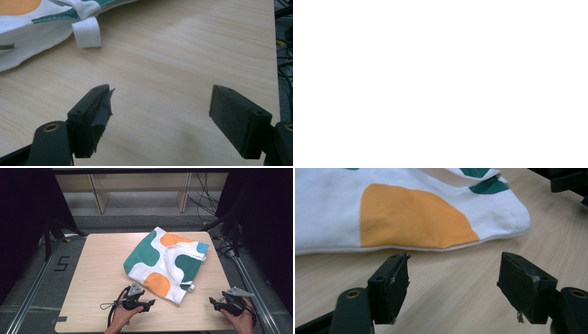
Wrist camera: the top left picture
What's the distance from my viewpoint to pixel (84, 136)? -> 0.07m
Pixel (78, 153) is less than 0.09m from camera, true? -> yes
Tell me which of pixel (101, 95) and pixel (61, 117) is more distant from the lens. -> pixel (61, 117)
